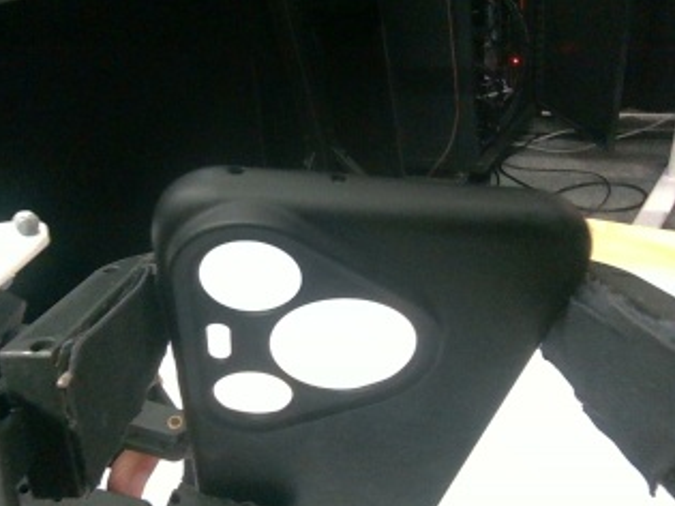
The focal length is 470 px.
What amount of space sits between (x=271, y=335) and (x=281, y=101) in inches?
61.36

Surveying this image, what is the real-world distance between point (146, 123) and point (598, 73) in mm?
1404

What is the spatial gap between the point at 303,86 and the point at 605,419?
153.3 centimetres

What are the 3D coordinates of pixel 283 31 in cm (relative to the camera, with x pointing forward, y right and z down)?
(141.8, -16.6, -68.1)

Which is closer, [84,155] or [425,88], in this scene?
[84,155]

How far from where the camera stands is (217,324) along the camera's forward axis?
81 millimetres

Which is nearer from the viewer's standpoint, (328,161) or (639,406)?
(639,406)

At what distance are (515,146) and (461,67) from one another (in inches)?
27.33

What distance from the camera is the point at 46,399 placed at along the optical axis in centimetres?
6.1

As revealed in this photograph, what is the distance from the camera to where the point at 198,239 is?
0.233ft

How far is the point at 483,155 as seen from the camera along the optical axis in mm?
1780

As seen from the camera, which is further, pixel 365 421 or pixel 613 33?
pixel 613 33

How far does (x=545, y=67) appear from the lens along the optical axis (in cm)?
190.4

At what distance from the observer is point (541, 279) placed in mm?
80

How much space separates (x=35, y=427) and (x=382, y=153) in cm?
165.7

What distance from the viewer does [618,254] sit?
0.445m

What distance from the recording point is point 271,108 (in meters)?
1.503

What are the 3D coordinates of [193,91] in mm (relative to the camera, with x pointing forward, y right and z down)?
(1245, -392, -442)

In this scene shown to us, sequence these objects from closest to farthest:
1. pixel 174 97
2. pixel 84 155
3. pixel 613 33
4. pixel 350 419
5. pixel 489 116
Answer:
pixel 350 419 → pixel 84 155 → pixel 174 97 → pixel 613 33 → pixel 489 116

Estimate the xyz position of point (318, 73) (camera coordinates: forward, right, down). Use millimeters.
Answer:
(1521, -65, -586)

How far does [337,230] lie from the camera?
0.238 feet

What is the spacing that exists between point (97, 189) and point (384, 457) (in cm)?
113.0

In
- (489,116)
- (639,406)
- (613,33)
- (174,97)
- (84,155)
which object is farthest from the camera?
(489,116)
